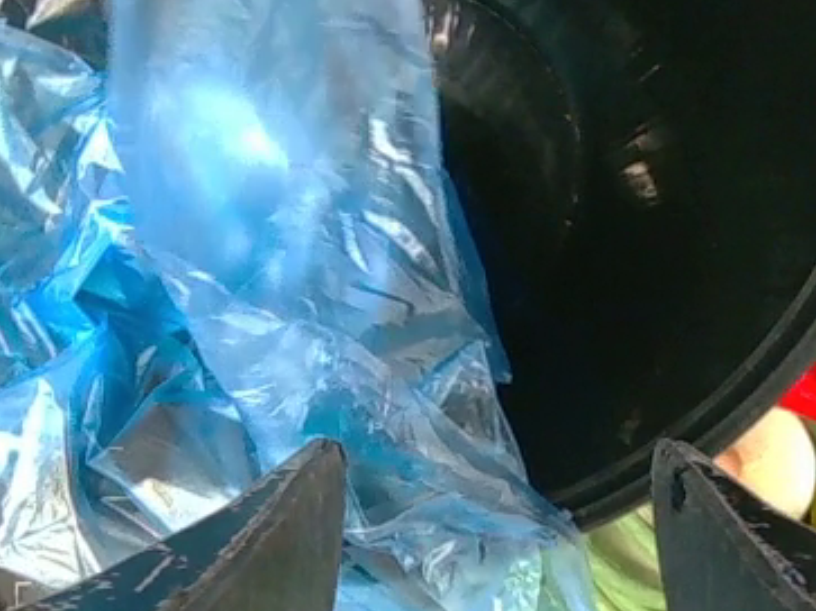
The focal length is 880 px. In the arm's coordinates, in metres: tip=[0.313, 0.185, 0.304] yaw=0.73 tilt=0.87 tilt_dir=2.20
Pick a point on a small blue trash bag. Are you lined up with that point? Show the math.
Small blue trash bag: pixel (82, 295)
Where the gripper would land if it went straight down: (496, 455)
Gap right in the image ≈ -0.076 m
Gap up in the image ≈ 0.029 m
Image right, in the arm's axes = (cos(yaw), sin(yaw)) = (cos(0.73), sin(0.73)) = (0.745, 0.667)
Image up, in the arm's axes = (-sin(yaw), cos(yaw)) = (-0.667, 0.745)
Move = gap right × image right + gap up × image up = -0.076 × (0.745, 0.667) + 0.029 × (-0.667, 0.745) = (-0.076, -0.029) m
New position = tip + move = (0.313, 0.185) + (-0.076, -0.029) = (0.237, 0.156) m
Length of the move = √((-0.076)² + (-0.029)²) = 0.081 m
Lined up (within 0.02 m)? 0.081 ≥ 0.02, so no
